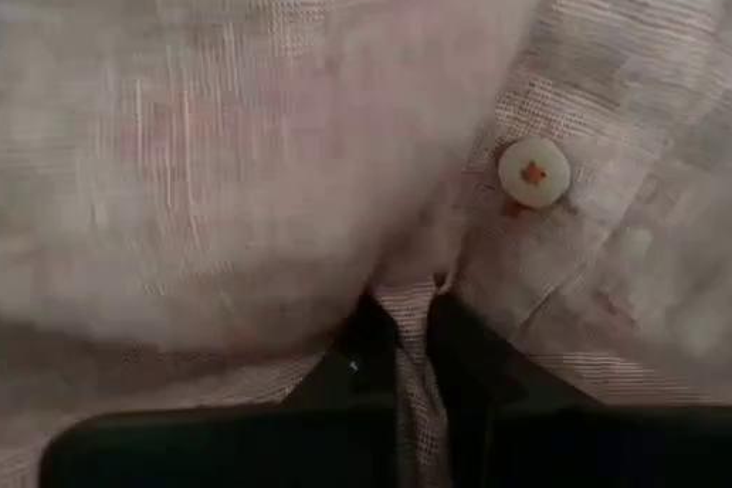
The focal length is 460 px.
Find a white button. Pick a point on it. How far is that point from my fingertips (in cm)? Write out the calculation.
Where the fingertips would meet: pixel (424, 312), depth ≈ 10.9 cm
White button: pixel (535, 173), depth ≈ 11.3 cm
Ahead = object depth - fingertip depth = 11.3 - 10.9 = 0.4 cm
Right of the fingertips ≈ 2.8 cm
Down from the fingertips ≈ -3.3 cm
Total distance = sqrt(ahead^2 + right^2 + down^2) = sqrt(0.4^2 + 2.8^2 + (-3.3)^2) = 4.3 cm
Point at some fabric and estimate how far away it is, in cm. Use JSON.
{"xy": [214, 141], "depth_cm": 10.9}
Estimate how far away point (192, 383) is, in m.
0.109
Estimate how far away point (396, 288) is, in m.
0.107
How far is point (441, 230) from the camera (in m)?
0.114
